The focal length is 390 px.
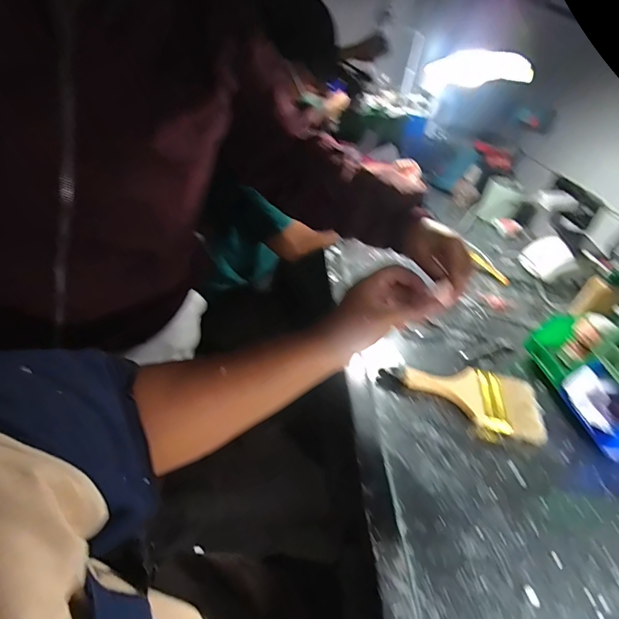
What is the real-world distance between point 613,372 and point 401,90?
7.016 ft

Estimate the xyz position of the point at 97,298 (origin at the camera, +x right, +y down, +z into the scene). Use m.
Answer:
(-0.250, -0.012, 0.466)

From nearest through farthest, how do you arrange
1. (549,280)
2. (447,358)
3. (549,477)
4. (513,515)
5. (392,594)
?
1. (392,594)
2. (513,515)
3. (549,477)
4. (447,358)
5. (549,280)

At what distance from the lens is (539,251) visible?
929mm

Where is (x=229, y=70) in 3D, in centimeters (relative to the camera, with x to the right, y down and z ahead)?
(-10.1, -30.0, 49.5)

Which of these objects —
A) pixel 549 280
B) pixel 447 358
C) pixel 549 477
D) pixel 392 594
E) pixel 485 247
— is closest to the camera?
pixel 392 594

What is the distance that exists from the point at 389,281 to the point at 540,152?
3.374 feet

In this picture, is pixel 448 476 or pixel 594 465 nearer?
pixel 448 476

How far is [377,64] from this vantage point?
201.7cm

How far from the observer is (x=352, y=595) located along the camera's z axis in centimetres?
49.3

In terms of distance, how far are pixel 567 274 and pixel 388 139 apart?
0.86 meters

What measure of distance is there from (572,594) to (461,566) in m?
0.11

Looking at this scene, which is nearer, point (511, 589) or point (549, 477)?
point (511, 589)

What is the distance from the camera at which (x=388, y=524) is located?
40.6 centimetres

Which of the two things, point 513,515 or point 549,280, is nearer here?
point 513,515

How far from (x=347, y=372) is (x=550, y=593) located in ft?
1.03

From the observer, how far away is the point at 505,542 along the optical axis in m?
0.41

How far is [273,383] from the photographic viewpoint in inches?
17.36

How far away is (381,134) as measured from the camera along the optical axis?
1.47 metres

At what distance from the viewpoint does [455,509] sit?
0.43 meters

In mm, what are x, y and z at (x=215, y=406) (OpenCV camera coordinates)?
(-99, 103, 416)

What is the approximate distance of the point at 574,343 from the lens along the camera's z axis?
0.60 m

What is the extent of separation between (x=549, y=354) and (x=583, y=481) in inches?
7.90
